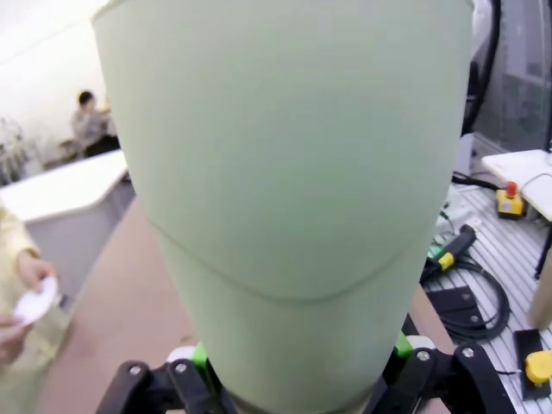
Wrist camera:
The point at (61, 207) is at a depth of 95 centimeters.
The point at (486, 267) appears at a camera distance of 61 centimeters.
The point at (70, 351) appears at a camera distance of 40 centimeters.
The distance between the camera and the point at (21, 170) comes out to 327 centimeters.
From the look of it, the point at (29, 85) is 331 centimeters from the camera.
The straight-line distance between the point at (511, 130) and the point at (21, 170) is 616 centimeters.
